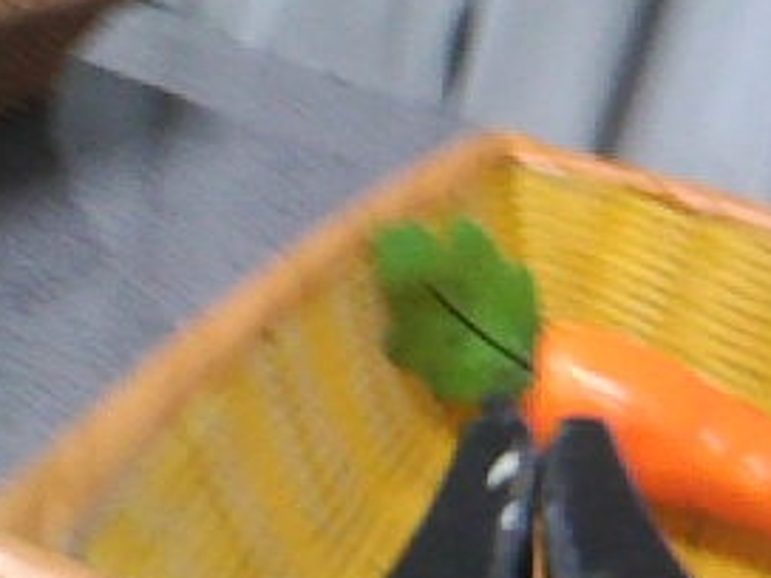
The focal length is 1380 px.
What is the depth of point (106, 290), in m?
0.438
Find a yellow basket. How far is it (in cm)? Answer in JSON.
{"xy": [228, 508], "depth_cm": 28.0}
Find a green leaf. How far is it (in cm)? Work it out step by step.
Location: (460, 296)
Opposite edges: (451, 222), (466, 400)
Span in the image = sqrt((466 - 451)**2 + (400 - 222)**2) = 179 px
Physical span ~ 4.9 cm
Depth = focal length * physical span / span in the image = 1380 * 4.9 / 179 = 37.8 cm
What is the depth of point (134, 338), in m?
0.415
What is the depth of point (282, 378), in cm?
31.2
